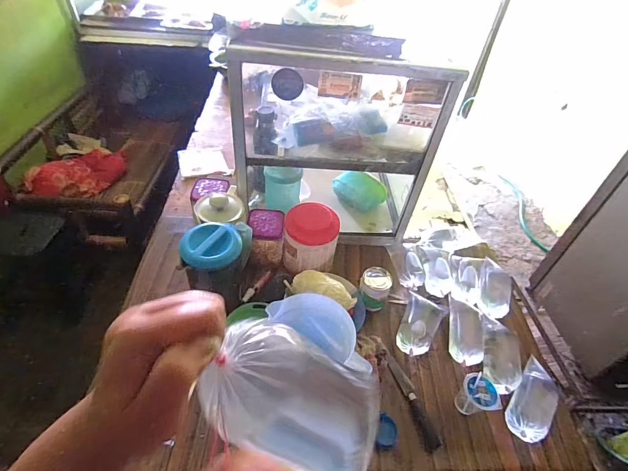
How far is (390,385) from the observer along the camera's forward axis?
793 mm

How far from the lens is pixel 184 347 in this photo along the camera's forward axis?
0.579 feet

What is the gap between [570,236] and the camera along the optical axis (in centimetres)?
155.5

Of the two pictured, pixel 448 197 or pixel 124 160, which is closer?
pixel 448 197

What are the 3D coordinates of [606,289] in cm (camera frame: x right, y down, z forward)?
(120.8, 22.3, 143.2)

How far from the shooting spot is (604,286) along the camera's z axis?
143.9cm

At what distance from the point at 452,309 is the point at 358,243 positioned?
0.325 meters

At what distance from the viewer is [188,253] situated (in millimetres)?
706

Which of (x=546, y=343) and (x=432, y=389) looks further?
(x=546, y=343)

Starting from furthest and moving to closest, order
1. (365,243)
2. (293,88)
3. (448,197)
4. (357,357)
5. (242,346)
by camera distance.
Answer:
(448,197)
(365,243)
(293,88)
(357,357)
(242,346)

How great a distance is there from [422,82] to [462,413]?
733 mm

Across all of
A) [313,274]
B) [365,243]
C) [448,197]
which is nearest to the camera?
[313,274]

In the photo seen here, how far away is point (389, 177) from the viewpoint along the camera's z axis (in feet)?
4.041

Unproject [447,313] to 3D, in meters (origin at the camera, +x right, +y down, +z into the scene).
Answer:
(0.352, 0.205, 0.921)

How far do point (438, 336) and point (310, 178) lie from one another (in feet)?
2.127

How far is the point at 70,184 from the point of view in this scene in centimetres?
183.3

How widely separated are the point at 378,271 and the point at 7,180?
1.735 meters

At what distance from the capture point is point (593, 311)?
4.910 feet

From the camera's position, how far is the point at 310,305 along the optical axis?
2.157 feet

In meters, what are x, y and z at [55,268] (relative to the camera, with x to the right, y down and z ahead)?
(-1.183, 0.149, 1.607)

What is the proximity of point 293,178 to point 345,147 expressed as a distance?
17.2 cm

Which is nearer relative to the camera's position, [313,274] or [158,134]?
[313,274]

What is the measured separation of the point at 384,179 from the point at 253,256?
57.1 cm
